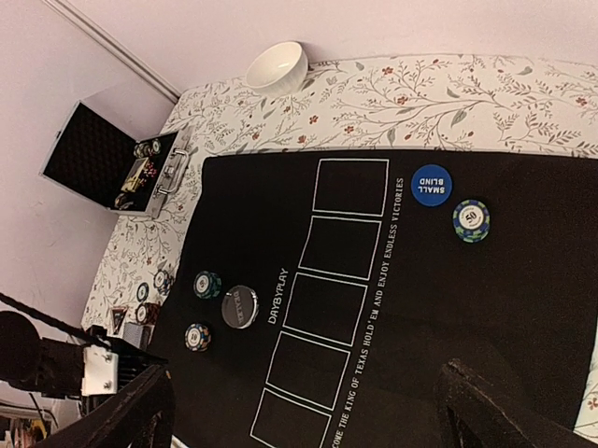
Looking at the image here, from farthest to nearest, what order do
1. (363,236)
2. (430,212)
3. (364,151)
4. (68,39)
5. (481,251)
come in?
(68,39) → (364,151) → (363,236) → (430,212) → (481,251)

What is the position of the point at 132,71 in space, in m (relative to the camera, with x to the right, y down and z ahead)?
(-0.466, -0.418, 0.729)

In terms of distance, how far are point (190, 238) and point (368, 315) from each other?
341mm

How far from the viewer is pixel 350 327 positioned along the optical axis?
1.109 feet

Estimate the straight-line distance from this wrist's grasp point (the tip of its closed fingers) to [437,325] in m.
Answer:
0.245

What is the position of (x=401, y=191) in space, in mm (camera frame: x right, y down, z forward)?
(119, -36, 363)

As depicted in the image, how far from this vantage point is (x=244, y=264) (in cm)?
44.9

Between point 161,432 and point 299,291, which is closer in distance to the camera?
point 161,432

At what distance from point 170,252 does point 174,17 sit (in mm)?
480

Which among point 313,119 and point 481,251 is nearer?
point 481,251

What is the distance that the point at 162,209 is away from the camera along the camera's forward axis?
62.9cm

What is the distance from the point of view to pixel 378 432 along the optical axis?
0.274 m

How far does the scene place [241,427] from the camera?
35.0 cm

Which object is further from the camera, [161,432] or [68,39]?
[68,39]

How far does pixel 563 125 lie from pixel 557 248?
0.161 metres

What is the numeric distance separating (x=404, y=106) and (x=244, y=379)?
0.431 m

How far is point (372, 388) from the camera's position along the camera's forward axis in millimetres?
298

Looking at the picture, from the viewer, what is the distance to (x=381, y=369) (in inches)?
11.89

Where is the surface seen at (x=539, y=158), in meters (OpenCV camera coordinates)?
(0.268, -0.072, 0.283)

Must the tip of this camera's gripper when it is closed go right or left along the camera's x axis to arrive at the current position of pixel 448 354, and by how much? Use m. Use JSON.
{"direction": "right", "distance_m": 0.145}

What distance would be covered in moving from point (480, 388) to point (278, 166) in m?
0.424

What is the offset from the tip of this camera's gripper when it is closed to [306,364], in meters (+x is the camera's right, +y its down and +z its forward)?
(0.006, 0.113, 0.252)

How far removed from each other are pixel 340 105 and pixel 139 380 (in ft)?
1.556

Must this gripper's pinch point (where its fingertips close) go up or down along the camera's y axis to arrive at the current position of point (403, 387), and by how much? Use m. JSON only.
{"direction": "down", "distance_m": 0.116}

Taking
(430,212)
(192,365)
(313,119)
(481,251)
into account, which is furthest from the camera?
(313,119)

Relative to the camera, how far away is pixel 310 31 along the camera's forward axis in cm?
47.6

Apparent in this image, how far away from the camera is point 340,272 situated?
1.213 feet
